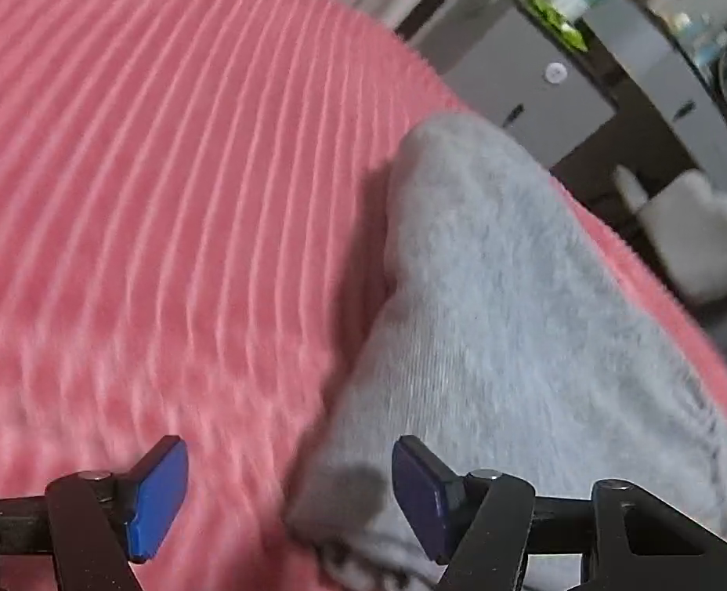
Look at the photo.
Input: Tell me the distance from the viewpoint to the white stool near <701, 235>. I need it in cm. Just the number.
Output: 136
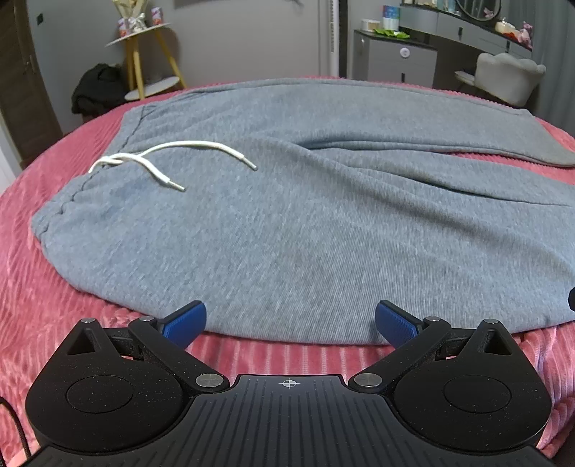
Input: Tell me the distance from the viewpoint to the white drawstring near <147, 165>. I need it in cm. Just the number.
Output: 29
